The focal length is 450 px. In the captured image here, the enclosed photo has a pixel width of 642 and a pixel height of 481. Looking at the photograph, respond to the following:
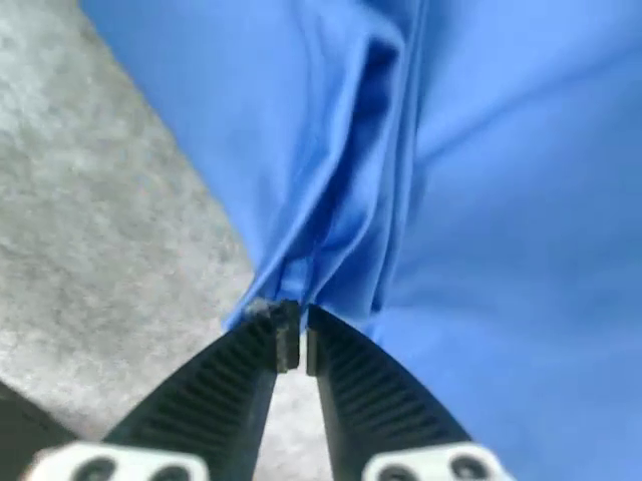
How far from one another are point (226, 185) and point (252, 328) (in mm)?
44

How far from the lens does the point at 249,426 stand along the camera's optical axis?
0.300 ft

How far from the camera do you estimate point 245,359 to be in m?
0.105

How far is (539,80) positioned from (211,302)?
0.131 meters

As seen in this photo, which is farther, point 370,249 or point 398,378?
point 370,249

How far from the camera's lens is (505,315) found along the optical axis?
0.156 meters

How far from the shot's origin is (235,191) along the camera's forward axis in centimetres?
13.5

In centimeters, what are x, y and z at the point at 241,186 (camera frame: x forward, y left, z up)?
(13.4, 2.6, 1.6)

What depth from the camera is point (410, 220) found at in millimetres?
135

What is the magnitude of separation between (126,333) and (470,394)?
5.66 inches

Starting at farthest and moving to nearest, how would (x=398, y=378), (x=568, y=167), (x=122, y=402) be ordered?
(x=122, y=402) → (x=568, y=167) → (x=398, y=378)

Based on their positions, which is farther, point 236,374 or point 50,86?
point 50,86

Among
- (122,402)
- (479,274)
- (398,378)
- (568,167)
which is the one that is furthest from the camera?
(122,402)

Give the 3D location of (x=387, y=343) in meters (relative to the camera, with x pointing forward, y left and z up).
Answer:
(0.168, -0.021, -0.038)

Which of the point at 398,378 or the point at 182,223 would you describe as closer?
the point at 398,378

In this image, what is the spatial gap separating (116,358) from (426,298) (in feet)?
0.451

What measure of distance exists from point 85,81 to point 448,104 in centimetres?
9.8

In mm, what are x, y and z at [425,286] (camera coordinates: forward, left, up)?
(150, -32, -15)

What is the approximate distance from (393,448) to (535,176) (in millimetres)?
83

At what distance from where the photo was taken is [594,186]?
0.125 metres

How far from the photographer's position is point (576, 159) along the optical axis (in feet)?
0.396

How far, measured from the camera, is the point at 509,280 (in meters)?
0.147

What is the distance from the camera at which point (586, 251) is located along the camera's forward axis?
0.138 metres
